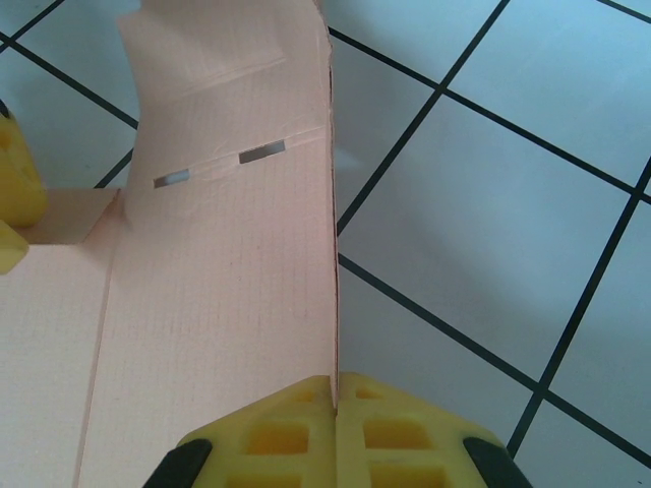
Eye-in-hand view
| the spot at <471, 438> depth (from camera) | 0.06 metres |
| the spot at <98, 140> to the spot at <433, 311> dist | 0.17 metres |
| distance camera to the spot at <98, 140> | 0.19 metres |
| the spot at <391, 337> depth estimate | 0.16 metres |
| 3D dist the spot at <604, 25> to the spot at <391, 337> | 0.20 metres |
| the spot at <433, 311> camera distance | 0.16 metres |
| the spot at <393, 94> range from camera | 0.20 metres |
